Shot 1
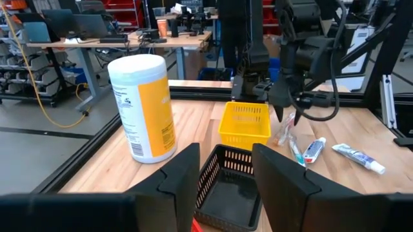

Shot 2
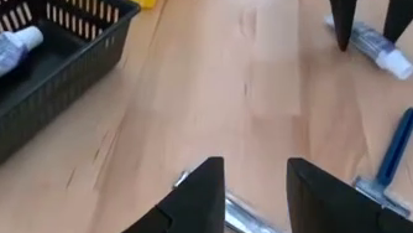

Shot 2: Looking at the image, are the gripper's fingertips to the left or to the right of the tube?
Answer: left
